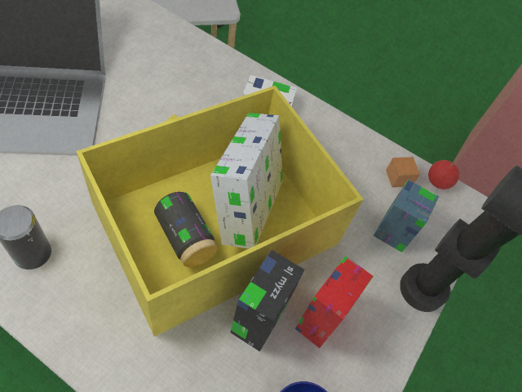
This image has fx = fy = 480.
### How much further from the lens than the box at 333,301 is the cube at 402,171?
approx. 303mm

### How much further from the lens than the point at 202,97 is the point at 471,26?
approx. 1682mm

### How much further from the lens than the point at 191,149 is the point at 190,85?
approx. 197mm

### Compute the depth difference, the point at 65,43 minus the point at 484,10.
approx. -1858mm

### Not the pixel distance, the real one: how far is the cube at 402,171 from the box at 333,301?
approx. 420mm

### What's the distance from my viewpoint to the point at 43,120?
approx. 1034mm

